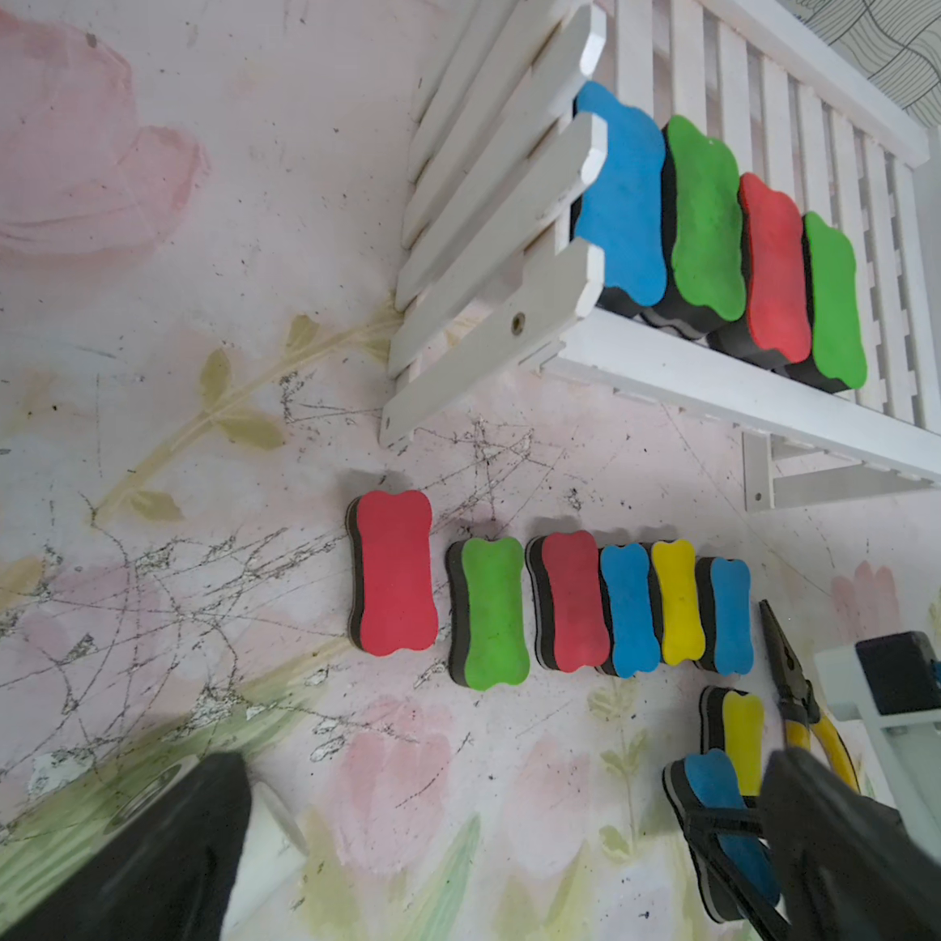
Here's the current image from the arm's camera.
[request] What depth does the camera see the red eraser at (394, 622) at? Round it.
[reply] about 25 cm
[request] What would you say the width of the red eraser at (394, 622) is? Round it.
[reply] about 4 cm
